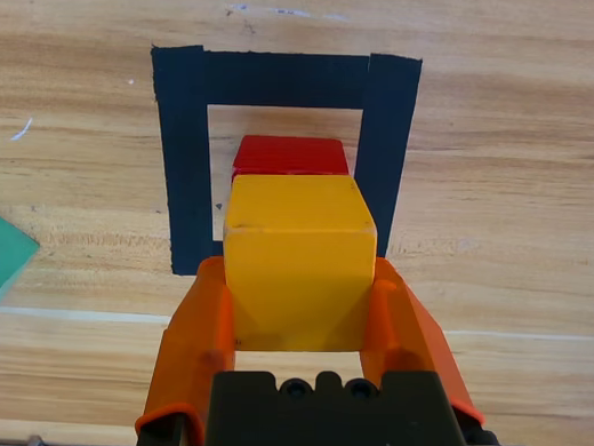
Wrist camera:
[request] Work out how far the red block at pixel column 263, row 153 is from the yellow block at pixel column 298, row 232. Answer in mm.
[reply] Roughly 58 mm in a straight line.
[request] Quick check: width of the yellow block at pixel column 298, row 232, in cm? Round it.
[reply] Around 4 cm across.
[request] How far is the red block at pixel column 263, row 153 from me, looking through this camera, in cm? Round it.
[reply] 16 cm, roughly.
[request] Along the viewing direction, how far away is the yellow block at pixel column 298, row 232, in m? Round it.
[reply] I'd say 0.12 m.
